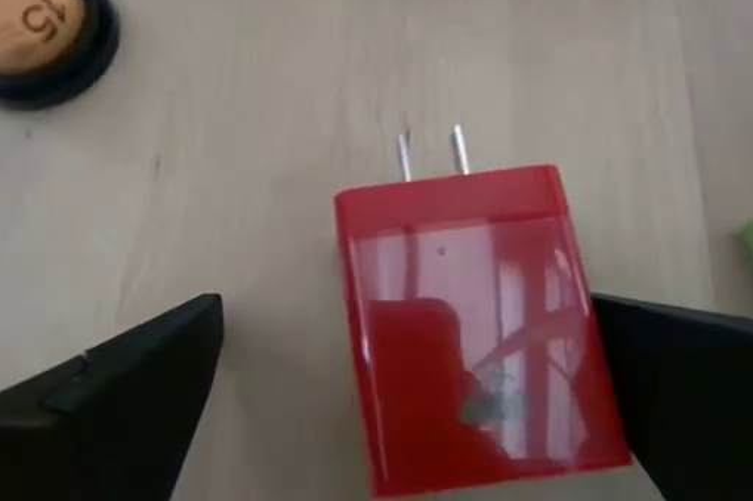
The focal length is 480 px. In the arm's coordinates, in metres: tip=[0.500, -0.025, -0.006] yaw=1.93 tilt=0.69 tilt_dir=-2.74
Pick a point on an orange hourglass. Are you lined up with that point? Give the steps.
Orange hourglass: pixel (21, 28)
Spot straight below the gripper: (398, 315)
Offset right in the image ≈ -0.089 m
Offset up in the image ≈ 0.064 m
Image right, in the arm's axes = (cos(yaw), sin(yaw)) = (cos(1.93), sin(1.93)) = (-0.352, 0.936)
Image up, in the arm's axes = (-sin(yaw), cos(yaw)) = (-0.936, -0.352)
Move = offset right × image right + offset up × image up = -0.089 × (-0.352, 0.936) + 0.064 × (-0.936, -0.352) = (-0.029, -0.106) m
Goal = tip + move = (0.500, -0.025) + (-0.029, -0.106) = (0.471, -0.131) m
Length of the move = √((-0.029)² + (-0.106)²) = 0.110 m
Lined up (within 0.02 m)? 0.110 ≥ 0.02, so no
